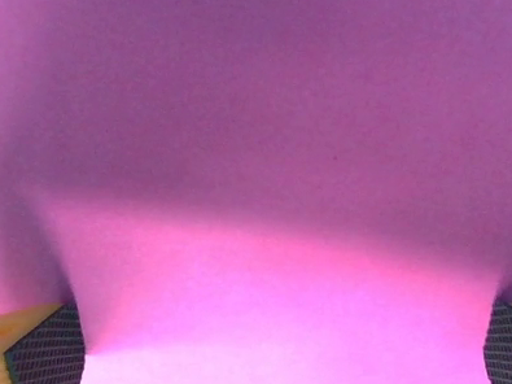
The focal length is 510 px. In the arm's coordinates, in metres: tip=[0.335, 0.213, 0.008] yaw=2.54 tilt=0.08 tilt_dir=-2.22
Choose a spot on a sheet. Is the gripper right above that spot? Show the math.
Sheet: at (275, 82)
Going straight down, the gripper lands at: (284, 327)
Offset right in the image ≈ -0.001 m
Offset up in the image ≈ 0.047 m
Image right, in the arm's axes = (cos(yaw), sin(yaw)) = (cos(2.54), sin(2.54)) = (-0.824, 0.566)
Image up, in the arm's axes = (-sin(yaw), cos(yaw)) = (-0.566, -0.824)
Move = offset right * image right + offset up * image up = -0.001 * (-0.824, 0.566) + 0.047 * (-0.566, -0.824) = (-0.026, -0.039) m
Target = tip + move = (0.335, 0.213) + (-0.026, -0.039) = (0.309, 0.174) m
Distance to move = sqrt((-0.026)^2 + (-0.039)^2) = 0.047 m
Lined up (within 0.02 m)? 0.047 >= 0.02, so no
